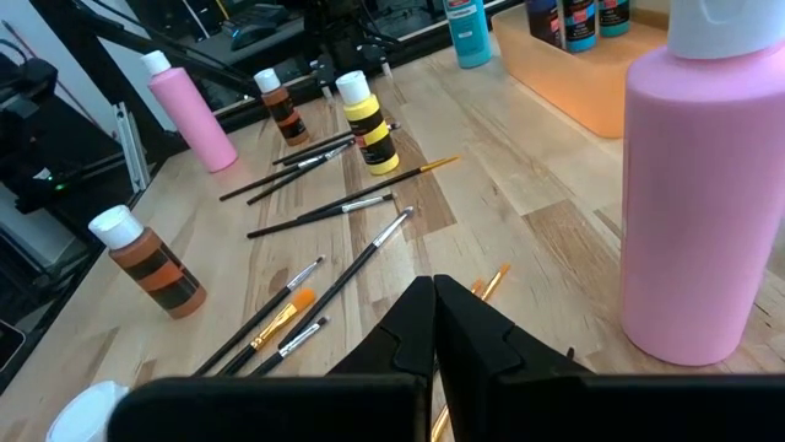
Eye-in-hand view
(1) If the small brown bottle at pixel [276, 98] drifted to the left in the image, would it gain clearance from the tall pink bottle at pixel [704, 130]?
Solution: yes
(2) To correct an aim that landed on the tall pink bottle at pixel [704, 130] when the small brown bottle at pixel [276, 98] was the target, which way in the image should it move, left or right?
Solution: left
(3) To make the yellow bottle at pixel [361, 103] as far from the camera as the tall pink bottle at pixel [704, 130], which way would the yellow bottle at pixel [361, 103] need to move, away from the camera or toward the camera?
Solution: toward the camera
